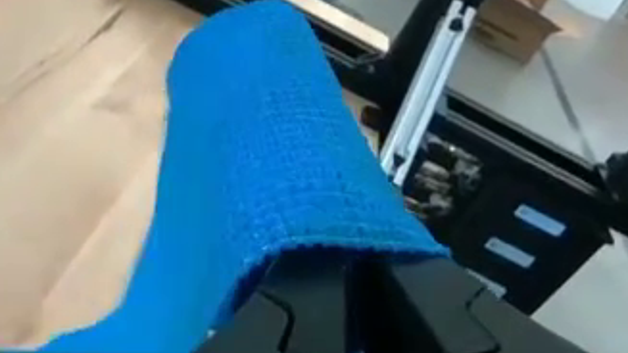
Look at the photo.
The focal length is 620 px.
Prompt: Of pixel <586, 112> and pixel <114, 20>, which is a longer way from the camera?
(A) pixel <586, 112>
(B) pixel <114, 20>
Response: A

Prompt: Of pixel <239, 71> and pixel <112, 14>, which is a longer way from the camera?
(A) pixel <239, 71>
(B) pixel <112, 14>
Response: B

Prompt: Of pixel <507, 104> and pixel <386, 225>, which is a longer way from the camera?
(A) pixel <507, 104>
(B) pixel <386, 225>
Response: A

